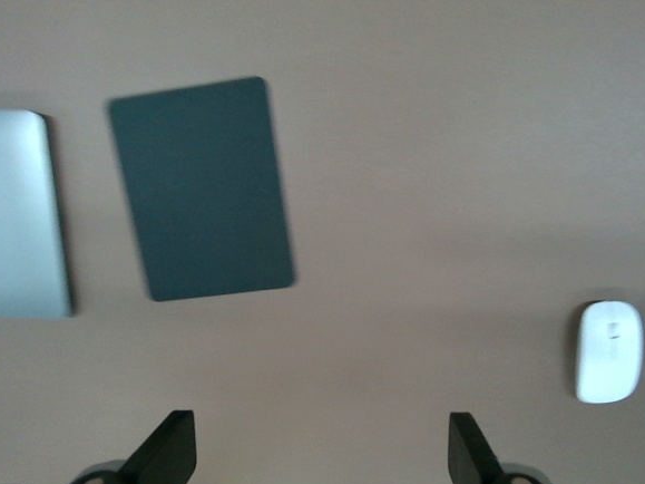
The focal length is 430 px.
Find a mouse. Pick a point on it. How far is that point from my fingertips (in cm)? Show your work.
Where the fingertips would meet: pixel (321, 435), depth ≈ 16.4 cm
Mouse: pixel (608, 363), depth ≈ 43.5 cm
Ahead = object depth - fingertip depth = 43.5 - 16.4 = 27.1 cm
Right of the fingertips ≈ 27.4 cm
Down from the fingertips ≈ 3.0 cm
Distance = sqrt(ahead^2 + right^2 + down^2) = sqrt(27.1^2 + 27.4^2 + 3.0^2) = 38.7 cm
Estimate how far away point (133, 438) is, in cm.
49.6
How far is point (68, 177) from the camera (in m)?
0.435
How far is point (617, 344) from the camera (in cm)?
42.9
